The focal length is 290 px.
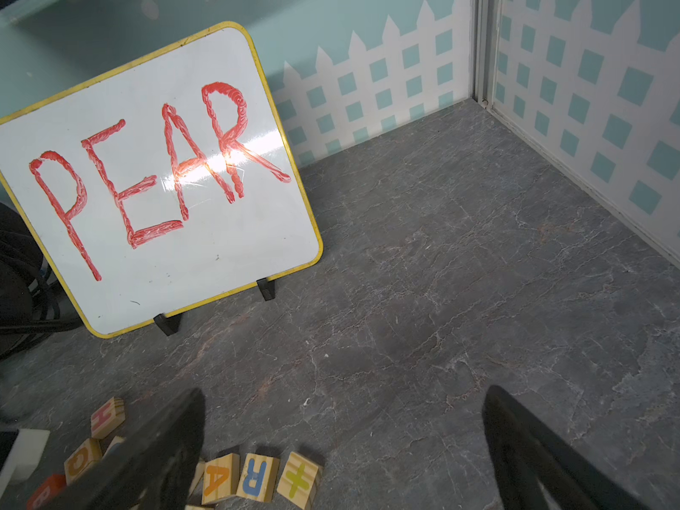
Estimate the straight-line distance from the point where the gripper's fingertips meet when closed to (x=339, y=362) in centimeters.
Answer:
22.9

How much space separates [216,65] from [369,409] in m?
0.39

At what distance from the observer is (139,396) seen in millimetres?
372

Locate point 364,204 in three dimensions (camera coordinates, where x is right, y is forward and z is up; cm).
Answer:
(3.9, 44.9, 7.5)

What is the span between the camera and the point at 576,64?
35.1cm

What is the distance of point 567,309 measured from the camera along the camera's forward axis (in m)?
0.28

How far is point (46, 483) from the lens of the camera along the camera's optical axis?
1.065ft

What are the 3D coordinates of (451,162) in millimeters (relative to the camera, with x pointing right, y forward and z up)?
(176, 446, 137)

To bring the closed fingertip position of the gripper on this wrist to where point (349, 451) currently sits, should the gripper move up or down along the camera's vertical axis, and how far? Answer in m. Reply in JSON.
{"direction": "down", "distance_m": 0.119}

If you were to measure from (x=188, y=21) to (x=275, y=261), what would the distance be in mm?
363

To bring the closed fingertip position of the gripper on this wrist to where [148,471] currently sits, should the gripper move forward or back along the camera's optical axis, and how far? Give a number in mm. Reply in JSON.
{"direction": "back", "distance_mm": 31}

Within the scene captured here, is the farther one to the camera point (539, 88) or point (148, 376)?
point (539, 88)

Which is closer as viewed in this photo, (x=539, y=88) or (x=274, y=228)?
(x=274, y=228)

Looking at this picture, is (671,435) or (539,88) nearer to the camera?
(671,435)

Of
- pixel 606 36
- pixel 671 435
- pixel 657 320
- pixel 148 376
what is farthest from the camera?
pixel 148 376

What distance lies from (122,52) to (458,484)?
0.66 meters

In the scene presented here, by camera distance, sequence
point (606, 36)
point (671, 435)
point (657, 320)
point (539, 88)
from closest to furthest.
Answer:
point (671, 435) < point (657, 320) < point (606, 36) < point (539, 88)

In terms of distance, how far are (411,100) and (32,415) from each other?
76.6 centimetres

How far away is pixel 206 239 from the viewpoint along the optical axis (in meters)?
0.38

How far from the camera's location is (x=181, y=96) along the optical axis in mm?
333

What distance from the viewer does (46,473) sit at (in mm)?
349

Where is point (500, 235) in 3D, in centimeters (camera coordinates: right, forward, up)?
(19.8, 34.6, 2.3)

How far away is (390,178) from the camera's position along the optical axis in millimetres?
467

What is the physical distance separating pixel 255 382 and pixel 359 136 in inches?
18.29

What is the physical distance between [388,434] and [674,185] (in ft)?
1.25

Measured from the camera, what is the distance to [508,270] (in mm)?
318

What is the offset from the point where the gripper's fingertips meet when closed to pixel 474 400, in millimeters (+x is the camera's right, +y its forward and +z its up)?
(119, 161, -74)
